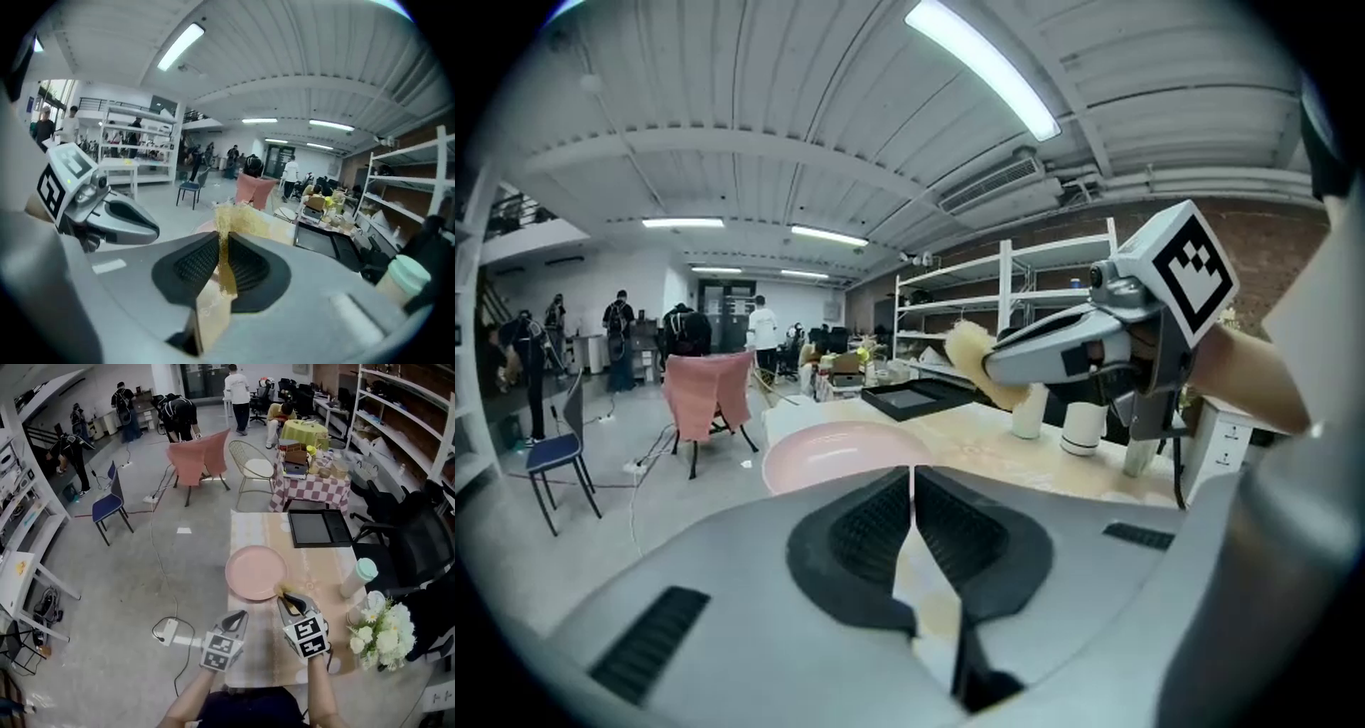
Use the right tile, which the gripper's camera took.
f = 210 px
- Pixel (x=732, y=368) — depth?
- About 122.1 centimeters.
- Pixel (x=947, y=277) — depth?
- About 279.8 centimeters.
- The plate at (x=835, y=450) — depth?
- About 36.4 centimeters.
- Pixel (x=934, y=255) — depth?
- About 361.5 centimeters.
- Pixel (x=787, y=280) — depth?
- About 509.6 centimeters.
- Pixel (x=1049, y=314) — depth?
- About 214.3 centimeters.
